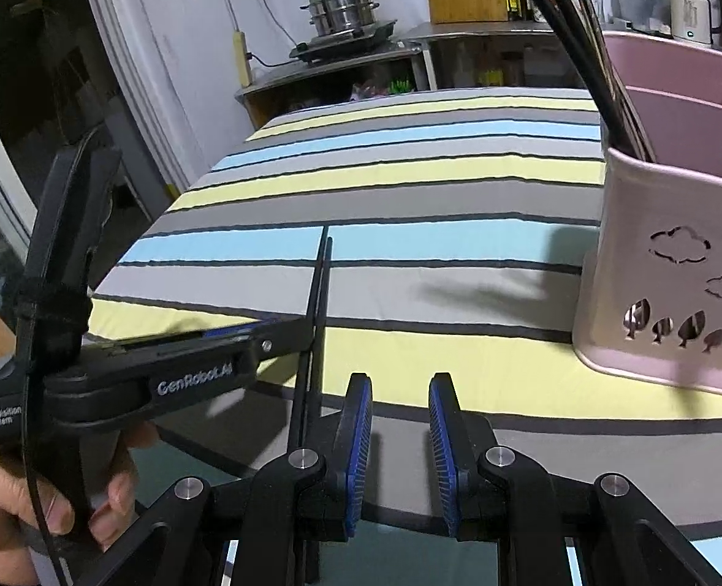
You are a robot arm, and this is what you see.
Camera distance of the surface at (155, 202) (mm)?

~1846 millimeters

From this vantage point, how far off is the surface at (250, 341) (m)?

~0.141 meters

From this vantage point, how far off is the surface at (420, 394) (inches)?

~6.9 inches

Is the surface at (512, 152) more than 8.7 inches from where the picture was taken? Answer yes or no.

yes

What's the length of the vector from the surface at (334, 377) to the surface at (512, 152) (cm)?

~26.4 centimeters

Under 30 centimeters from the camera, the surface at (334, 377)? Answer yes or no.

yes

